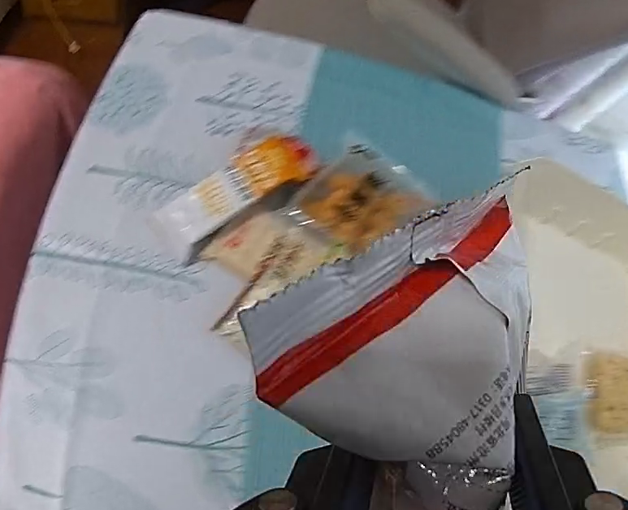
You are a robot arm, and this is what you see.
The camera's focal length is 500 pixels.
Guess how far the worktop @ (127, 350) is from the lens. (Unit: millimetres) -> Roughly 371 millimetres from the viewpoint.
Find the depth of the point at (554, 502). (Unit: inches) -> It's 2.9 inches away.
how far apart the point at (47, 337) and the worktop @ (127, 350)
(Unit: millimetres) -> roughly 70 millimetres
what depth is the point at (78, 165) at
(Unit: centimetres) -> Estimated at 42.2 centimetres.
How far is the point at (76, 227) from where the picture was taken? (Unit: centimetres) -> That's 39.9 centimetres.
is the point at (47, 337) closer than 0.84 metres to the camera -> Yes
